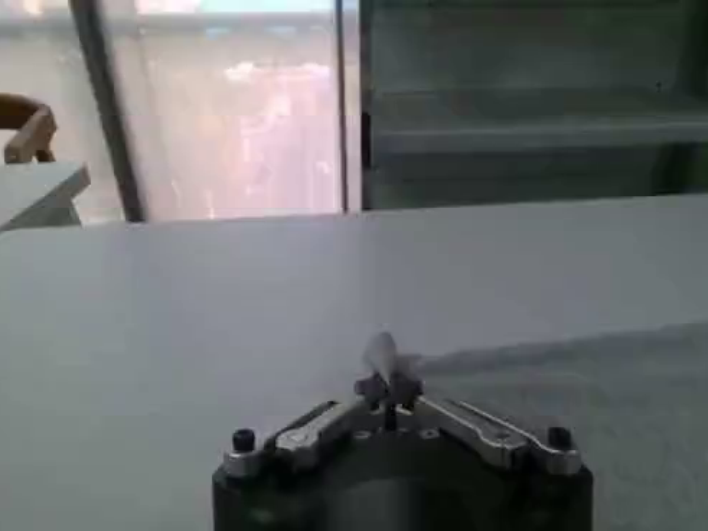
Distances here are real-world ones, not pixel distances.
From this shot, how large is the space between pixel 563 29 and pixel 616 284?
1.14m

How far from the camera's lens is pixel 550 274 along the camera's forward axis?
312mm

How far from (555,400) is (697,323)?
0.12 metres

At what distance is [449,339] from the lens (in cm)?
25.3

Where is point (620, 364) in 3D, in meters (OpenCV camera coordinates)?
(0.133, 0.049, 0.235)

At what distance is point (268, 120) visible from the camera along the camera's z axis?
1.47 m

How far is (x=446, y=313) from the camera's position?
0.27 meters

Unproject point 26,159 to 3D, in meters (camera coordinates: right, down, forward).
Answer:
(-0.664, -0.215, 0.965)

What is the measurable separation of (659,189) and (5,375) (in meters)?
1.60

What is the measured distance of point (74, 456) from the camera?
0.620 ft

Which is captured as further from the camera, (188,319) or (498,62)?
(498,62)

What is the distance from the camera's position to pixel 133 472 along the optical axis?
18.3cm

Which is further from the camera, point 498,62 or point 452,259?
point 498,62

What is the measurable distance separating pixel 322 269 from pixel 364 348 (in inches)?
3.47

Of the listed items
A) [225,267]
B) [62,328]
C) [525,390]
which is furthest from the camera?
[225,267]

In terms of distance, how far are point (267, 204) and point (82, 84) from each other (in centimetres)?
64.1

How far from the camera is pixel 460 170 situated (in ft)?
4.36

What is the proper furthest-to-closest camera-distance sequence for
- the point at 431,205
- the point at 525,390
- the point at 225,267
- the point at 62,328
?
the point at 431,205 → the point at 225,267 → the point at 62,328 → the point at 525,390

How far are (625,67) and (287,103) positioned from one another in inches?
36.95

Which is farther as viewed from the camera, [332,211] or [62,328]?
[332,211]

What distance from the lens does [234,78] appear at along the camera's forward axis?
1408mm

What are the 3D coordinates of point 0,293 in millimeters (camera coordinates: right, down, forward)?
(-221, 18, 296)

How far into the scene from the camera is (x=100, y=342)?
252mm
